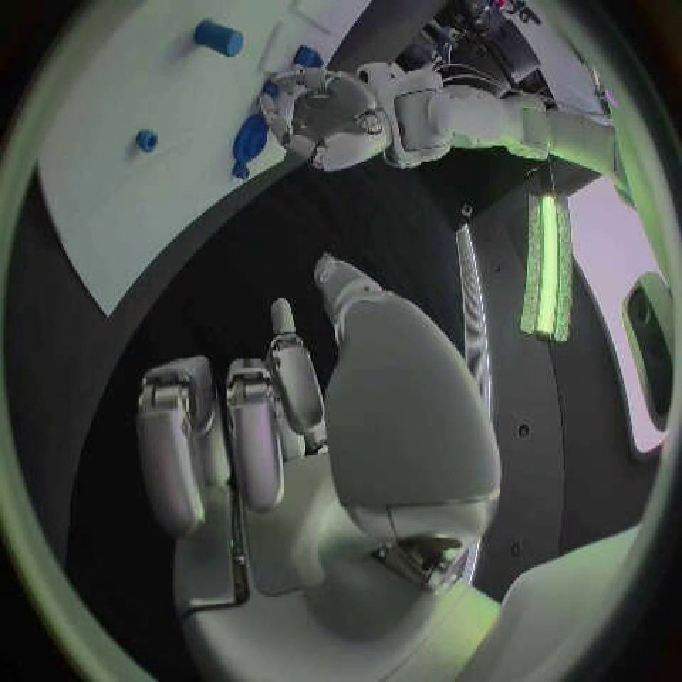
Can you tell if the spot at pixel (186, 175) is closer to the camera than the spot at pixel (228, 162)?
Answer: Yep
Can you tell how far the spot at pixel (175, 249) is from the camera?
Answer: 212 mm
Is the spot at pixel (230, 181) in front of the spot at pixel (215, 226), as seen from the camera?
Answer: Yep
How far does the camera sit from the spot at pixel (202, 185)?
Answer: 177 mm
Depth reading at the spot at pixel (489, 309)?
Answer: 1694 mm
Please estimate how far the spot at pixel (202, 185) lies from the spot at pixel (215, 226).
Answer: 121 mm
